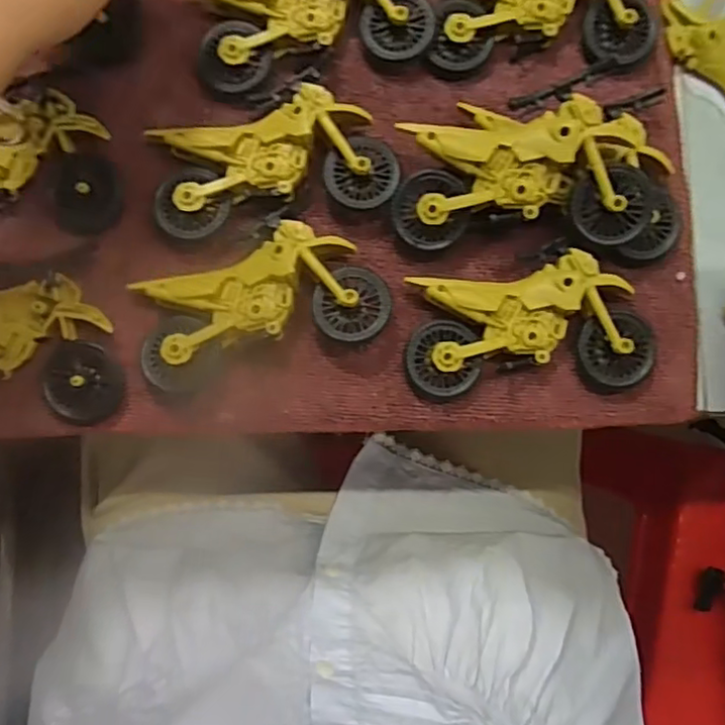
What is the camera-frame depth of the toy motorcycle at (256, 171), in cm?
30.7
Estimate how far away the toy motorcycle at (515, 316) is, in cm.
30.7
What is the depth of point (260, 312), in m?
0.291
